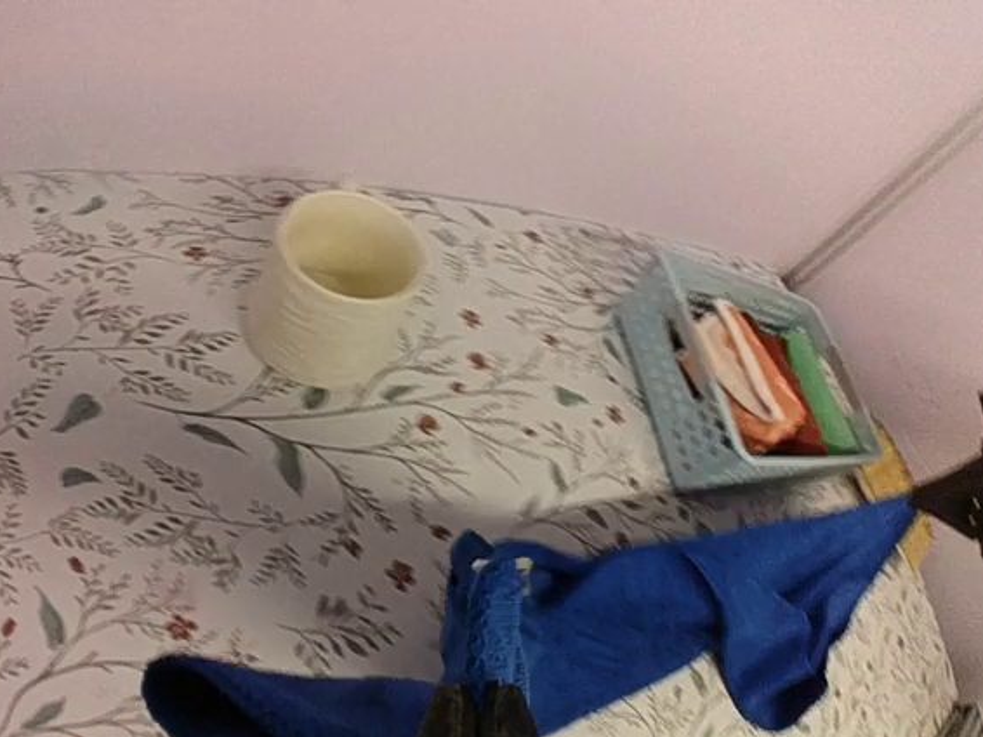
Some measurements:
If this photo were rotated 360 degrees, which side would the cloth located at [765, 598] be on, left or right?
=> right
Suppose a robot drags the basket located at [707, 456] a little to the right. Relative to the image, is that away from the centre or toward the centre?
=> away from the centre
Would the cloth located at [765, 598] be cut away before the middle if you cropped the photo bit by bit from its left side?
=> no
